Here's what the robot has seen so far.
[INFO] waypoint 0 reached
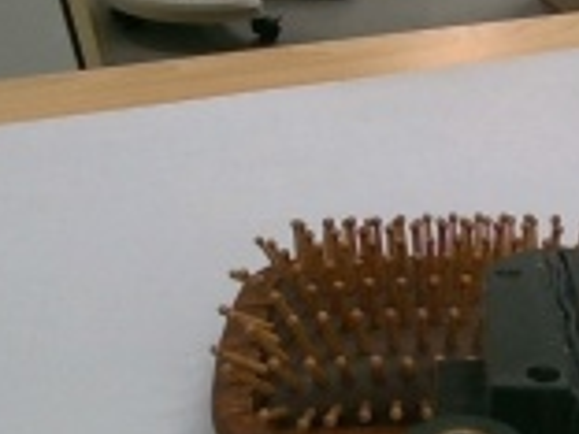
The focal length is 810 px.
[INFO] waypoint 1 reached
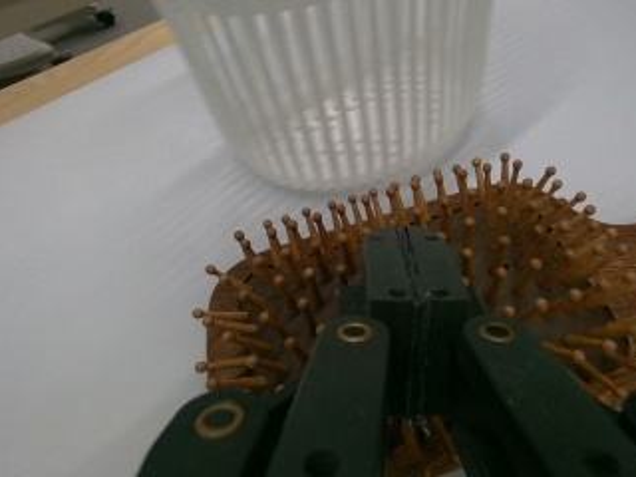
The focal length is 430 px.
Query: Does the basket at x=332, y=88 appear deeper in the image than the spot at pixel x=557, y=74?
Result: Nope
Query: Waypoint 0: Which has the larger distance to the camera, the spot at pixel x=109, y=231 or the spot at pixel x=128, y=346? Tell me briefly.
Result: The spot at pixel x=109, y=231 is deeper.
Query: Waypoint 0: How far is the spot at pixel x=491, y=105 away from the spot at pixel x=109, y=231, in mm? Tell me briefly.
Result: Around 181 mm.
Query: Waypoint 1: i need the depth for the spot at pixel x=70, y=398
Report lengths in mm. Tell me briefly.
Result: Close to 150 mm.
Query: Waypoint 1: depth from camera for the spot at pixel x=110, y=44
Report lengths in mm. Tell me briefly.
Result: Maybe 349 mm.
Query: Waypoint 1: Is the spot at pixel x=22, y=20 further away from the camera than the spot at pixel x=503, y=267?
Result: Yep
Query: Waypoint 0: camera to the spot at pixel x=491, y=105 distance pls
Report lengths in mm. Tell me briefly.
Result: It's roughly 377 mm from the lens.
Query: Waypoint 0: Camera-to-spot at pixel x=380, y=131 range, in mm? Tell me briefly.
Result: Approximately 363 mm.
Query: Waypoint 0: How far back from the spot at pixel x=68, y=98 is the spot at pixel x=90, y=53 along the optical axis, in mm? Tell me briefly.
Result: The spot at pixel x=90, y=53 sits 996 mm further back.
